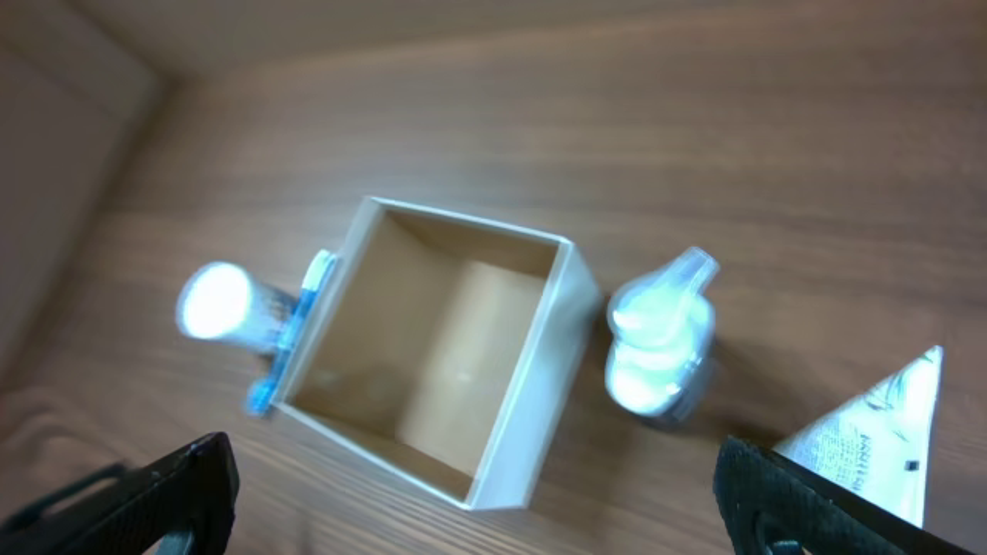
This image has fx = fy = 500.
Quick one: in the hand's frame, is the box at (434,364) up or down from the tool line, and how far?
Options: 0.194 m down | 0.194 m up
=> 0.194 m down
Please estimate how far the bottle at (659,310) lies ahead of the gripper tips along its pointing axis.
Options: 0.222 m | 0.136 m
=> 0.136 m
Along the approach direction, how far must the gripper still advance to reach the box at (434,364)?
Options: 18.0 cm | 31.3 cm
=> 31.3 cm
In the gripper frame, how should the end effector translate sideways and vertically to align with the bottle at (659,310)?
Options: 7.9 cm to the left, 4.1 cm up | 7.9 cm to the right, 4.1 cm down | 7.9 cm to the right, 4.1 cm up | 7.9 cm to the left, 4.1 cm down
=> 7.9 cm to the right, 4.1 cm down
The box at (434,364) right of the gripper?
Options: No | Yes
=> No
